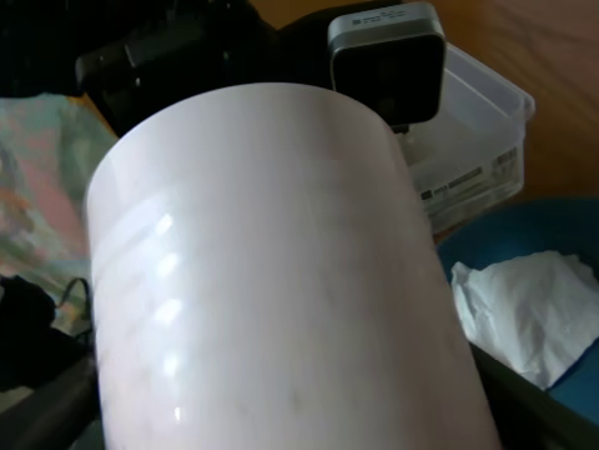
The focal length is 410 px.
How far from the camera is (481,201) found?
36.9 cm

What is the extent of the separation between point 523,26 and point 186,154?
624 mm

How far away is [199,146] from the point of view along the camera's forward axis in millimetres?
72

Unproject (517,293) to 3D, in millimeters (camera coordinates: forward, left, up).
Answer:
(295, -158, -49)

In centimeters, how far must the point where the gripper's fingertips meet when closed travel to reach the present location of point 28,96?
17.9

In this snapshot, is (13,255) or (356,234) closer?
(356,234)

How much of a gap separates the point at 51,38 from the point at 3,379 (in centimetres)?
36.6

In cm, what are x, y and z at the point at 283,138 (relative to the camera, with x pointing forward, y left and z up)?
(7.4, 0.3, 1.6)

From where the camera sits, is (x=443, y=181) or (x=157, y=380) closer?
(x=157, y=380)

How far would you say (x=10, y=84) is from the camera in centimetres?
17.8

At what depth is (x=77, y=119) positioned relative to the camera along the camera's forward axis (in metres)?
0.859

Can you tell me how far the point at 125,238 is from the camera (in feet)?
0.241

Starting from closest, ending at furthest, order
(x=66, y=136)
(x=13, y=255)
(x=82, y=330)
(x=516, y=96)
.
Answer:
(x=516, y=96) → (x=82, y=330) → (x=66, y=136) → (x=13, y=255)

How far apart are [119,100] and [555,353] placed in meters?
0.303

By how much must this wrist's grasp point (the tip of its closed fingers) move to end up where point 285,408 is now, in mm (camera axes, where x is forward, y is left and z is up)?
(-40, 0, 10)

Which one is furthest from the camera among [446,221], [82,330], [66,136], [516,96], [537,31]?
[66,136]

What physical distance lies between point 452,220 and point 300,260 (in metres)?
0.342

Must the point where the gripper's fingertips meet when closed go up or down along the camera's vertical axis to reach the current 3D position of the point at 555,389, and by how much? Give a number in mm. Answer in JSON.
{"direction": "down", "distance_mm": 75}

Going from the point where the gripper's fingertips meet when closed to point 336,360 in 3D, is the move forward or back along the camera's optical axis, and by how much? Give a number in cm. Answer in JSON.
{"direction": "back", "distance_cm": 3.7}

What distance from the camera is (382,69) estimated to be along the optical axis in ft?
0.496

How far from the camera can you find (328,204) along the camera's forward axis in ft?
0.230

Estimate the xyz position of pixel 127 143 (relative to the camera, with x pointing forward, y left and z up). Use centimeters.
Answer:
(7.8, 3.4, 1.6)

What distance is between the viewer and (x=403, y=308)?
6.7cm

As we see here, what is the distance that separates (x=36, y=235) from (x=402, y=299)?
1.180 metres

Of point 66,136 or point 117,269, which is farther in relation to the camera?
point 66,136

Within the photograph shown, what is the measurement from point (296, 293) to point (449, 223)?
1.134 ft

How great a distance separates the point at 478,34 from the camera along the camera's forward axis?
57.9 centimetres
